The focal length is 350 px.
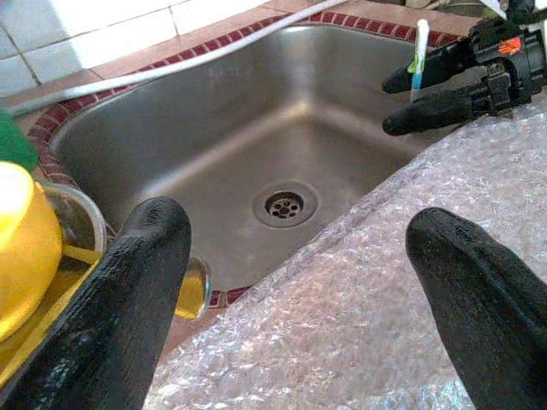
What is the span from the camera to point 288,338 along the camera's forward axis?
0.138 m

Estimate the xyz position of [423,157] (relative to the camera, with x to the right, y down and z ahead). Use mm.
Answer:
(86, -27, 203)

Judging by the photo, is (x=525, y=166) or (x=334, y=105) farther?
(x=334, y=105)

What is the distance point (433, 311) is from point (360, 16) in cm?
47.9

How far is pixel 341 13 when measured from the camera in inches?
19.08

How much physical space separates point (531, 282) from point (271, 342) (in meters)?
0.098

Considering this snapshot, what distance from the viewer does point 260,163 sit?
507mm

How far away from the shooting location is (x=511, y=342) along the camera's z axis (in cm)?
6.2

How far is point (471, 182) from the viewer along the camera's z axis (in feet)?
0.609

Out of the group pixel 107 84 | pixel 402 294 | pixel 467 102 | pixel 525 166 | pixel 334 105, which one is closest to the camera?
pixel 402 294

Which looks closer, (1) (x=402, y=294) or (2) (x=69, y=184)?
(1) (x=402, y=294)

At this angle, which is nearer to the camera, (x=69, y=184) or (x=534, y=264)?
(x=534, y=264)

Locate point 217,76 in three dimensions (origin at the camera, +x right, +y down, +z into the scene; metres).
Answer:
(-0.080, -0.168, 0.458)

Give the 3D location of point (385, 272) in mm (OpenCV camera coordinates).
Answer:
(48, 31, 154)

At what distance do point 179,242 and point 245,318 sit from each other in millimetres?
68

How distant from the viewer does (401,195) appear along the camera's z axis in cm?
18.5

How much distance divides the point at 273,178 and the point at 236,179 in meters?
0.053

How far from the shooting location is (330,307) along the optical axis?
0.478ft

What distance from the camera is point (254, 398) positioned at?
12.5cm

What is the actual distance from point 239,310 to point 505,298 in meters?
0.108

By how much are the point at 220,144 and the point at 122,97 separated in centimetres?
15.5

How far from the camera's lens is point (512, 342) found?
6.2 cm

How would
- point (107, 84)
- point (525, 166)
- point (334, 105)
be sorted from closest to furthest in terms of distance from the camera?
point (525, 166) < point (107, 84) < point (334, 105)
